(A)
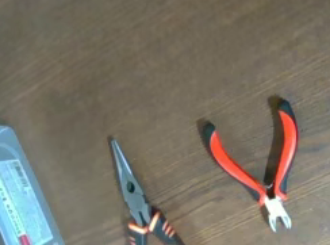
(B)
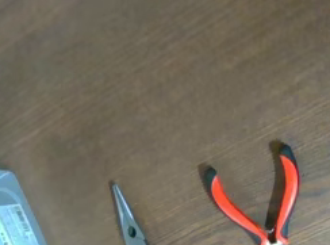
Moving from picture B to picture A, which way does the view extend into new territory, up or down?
down
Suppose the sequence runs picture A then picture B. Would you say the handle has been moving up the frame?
no
